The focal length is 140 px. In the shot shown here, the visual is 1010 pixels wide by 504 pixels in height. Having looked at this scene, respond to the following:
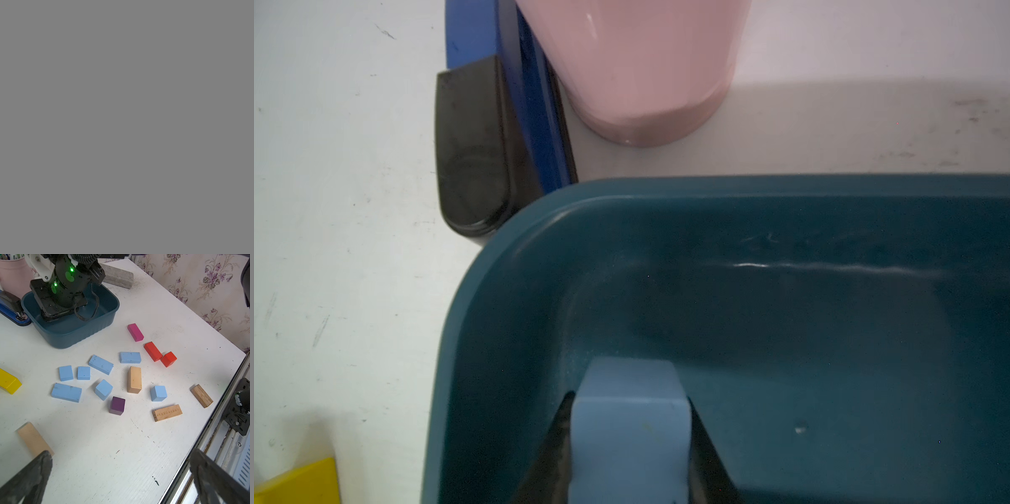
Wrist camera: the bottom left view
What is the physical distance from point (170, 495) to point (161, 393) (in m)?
0.199

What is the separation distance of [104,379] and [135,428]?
0.131 m

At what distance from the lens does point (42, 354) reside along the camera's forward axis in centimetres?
35.7

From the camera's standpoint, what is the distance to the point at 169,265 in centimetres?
68.2

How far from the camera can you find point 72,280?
225mm

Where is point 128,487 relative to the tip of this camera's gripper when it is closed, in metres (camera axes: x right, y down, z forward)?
(0.009, 0.148, 0.180)

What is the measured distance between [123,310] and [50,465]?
51.2 centimetres

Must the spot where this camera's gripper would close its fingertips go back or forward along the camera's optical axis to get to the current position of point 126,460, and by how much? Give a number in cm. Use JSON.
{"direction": "forward", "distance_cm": 20.0}

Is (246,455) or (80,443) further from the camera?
(246,455)

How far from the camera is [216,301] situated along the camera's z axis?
0.626 meters

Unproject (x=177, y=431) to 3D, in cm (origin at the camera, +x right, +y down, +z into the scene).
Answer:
(13.1, 12.3, 35.4)

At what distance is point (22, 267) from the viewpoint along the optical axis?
346 mm

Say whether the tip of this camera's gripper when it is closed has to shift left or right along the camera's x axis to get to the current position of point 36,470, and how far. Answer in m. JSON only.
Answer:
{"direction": "left", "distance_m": 0.047}

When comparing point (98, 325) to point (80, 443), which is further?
point (98, 325)

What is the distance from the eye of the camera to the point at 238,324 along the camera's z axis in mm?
613

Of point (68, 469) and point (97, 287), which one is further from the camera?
point (97, 287)

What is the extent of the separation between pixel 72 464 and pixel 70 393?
0.133 meters

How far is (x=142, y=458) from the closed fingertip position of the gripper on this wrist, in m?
0.240

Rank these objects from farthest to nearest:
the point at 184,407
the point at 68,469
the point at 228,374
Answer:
1. the point at 228,374
2. the point at 184,407
3. the point at 68,469

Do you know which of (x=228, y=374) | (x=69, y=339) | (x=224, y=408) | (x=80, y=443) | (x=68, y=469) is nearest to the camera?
(x=68, y=469)

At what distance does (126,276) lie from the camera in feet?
1.855

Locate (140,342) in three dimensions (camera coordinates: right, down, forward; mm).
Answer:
(52, -114, 463)

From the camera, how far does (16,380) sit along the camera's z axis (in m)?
0.290

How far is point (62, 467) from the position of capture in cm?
26.4

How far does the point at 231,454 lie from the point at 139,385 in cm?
28.1

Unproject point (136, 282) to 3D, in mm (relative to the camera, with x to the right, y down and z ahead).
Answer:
(53, -403, 623)

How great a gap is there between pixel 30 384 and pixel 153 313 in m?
0.475
